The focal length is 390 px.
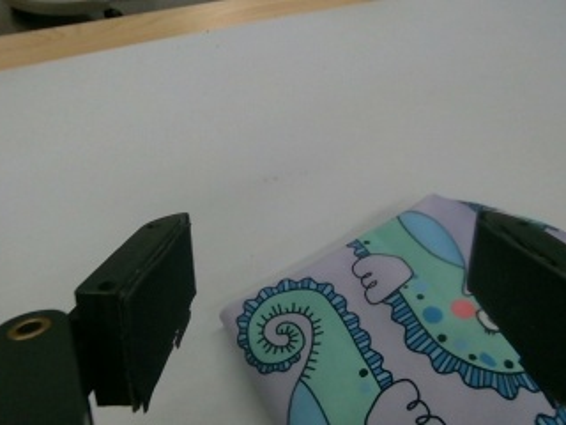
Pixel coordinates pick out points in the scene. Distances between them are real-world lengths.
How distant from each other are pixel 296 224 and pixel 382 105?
123 mm

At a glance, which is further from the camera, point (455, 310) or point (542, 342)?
point (455, 310)

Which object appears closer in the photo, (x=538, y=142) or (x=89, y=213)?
(x=89, y=213)

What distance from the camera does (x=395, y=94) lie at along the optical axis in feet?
0.901

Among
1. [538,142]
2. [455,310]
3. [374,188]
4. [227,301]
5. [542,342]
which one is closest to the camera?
[542,342]

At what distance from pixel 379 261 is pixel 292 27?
0.819 ft

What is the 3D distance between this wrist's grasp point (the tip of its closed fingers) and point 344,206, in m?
0.096

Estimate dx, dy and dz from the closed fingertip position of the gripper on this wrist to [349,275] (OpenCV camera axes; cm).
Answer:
(1.5, 1.8, 4.5)

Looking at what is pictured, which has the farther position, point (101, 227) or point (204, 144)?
point (204, 144)

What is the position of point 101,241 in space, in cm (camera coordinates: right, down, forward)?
(-8.7, 1.4, 18.6)

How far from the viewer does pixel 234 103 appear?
10.19 inches

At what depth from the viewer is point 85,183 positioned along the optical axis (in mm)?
208

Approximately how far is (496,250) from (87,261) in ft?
0.549

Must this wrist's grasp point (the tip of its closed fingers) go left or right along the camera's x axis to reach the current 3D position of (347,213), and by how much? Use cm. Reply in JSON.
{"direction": "right", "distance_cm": 2.2}

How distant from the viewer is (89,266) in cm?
17.7

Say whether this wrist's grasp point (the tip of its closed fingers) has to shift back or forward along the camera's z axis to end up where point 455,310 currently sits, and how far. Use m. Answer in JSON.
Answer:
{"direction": "forward", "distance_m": 0.032}

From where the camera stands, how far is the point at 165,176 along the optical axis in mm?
215

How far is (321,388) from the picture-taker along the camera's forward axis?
0.131 metres

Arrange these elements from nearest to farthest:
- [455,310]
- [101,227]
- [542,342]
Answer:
1. [542,342]
2. [455,310]
3. [101,227]

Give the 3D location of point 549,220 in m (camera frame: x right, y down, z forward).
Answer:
(0.147, 0.004, 0.207)

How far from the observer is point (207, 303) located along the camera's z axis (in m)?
0.168

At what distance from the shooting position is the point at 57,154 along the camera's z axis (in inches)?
8.70

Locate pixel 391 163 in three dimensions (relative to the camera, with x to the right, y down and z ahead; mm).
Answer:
(66, -29, 229)

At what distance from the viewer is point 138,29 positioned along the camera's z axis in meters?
0.353

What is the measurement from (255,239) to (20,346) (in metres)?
0.134

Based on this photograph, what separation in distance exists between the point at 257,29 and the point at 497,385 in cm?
30.5

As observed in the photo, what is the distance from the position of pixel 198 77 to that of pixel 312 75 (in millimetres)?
82
